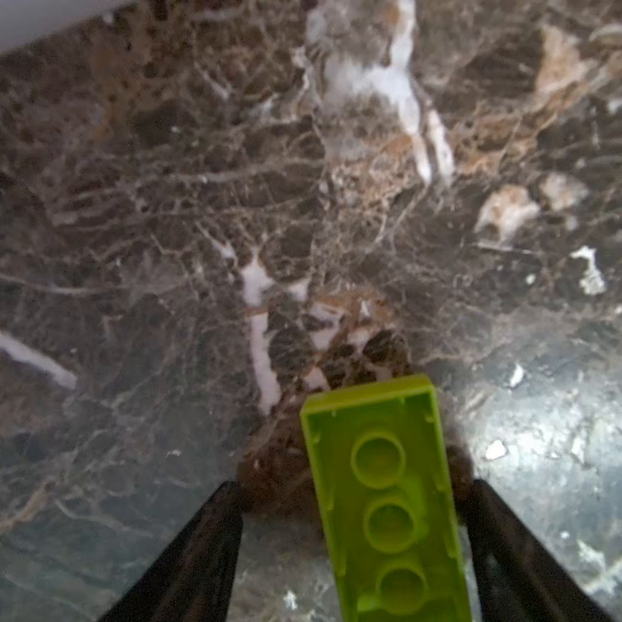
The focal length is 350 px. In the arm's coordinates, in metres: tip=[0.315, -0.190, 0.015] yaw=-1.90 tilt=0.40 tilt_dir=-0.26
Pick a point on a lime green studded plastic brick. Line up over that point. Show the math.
Lime green studded plastic brick: at (371, 426)
Where the gripper would land: (346, 502)
Gap right in the image ≈ 0.006 m
Gap up in the image ≈ 0.023 m
Image right, in the arm's axes = (cos(yaw), sin(yaw)) = (cos(-1.90), sin(-1.90)) = (-0.323, -0.946)
Image up, in the arm's axes = (-sin(yaw), cos(yaw)) = (0.946, -0.323)
Move = gap right × image right + gap up × image up = 0.006 × (-0.323, -0.946) + 0.023 × (0.946, -0.323) = (0.020, -0.013) m
New position = tip + move = (0.315, -0.190) + (0.020, -0.013) = (0.335, -0.203) m
Distance to move = √(0.020² + (-0.013)²) = 0.024 m
Lined up before moving (within 0.02 m)? 0.024 ≥ 0.02, so no
